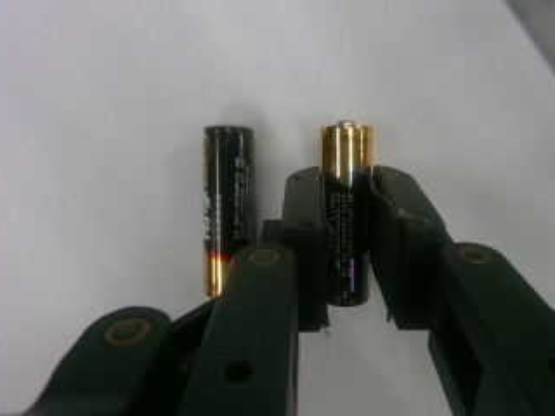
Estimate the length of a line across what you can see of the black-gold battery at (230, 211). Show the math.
True size ≈ 1.3 cm
Opposite edges: (205, 211), (252, 211)
Apparent size = 252 - 205 = 47 px
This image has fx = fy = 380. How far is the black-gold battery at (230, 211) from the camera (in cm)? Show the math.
Distance = focal length * true size / apparent size = 380 * 1.3 / 47 = 10.5 cm
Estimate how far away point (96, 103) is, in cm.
11.5
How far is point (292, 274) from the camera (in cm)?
6.7
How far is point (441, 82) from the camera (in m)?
0.111
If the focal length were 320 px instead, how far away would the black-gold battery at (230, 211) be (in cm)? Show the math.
Distance = focal length * true size / apparent size = 320 * 1.3 / 47 = 8.9 cm
